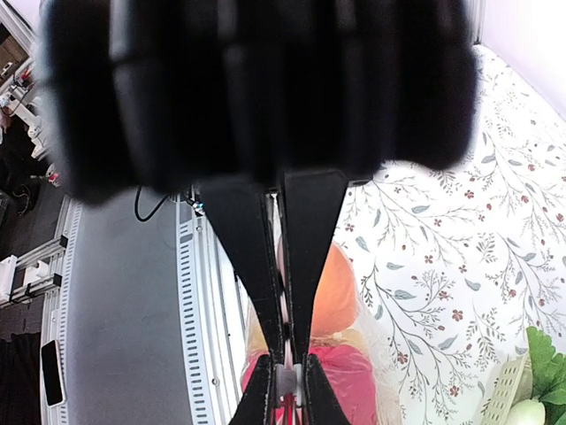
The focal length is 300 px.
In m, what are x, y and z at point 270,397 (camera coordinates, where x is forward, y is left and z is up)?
(0.069, 0.004, -0.049)

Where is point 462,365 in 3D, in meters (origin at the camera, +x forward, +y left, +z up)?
(0.314, -0.236, -0.203)

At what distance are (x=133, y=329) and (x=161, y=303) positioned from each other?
8.2 cm

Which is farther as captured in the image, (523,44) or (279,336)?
(523,44)

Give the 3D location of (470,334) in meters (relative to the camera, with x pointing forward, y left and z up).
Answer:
(0.330, -0.252, -0.166)

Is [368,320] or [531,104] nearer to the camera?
[368,320]

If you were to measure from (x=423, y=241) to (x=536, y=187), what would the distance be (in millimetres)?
243

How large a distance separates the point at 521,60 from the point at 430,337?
0.674 meters

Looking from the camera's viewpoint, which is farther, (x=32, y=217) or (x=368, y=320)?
(x=32, y=217)

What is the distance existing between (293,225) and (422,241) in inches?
15.33

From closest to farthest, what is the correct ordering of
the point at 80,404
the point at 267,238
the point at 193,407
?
the point at 267,238 → the point at 193,407 → the point at 80,404

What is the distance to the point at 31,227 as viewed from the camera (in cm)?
229.5

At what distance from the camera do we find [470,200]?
423mm

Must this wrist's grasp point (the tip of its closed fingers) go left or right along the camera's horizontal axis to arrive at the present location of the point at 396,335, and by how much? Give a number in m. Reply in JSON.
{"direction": "right", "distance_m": 0.150}

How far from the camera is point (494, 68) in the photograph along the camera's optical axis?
0.547 m

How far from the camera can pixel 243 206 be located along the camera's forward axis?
3.45 inches

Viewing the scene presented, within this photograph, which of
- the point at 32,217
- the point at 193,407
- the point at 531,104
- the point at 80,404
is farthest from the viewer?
the point at 32,217

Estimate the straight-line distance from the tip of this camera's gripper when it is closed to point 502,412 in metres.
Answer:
0.321

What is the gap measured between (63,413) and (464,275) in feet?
2.635

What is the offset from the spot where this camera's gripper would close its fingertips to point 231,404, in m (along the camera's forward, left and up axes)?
(0.280, 0.078, -0.228)

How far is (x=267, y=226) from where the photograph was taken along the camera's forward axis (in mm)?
91

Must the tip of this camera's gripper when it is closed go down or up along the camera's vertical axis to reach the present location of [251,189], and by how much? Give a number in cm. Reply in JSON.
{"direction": "up", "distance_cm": 5.9}

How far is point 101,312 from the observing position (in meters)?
0.519

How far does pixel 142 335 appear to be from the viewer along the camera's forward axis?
0.469 metres

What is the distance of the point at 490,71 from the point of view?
1.795 feet

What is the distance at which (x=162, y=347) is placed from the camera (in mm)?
447

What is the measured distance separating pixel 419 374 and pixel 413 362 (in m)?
0.020
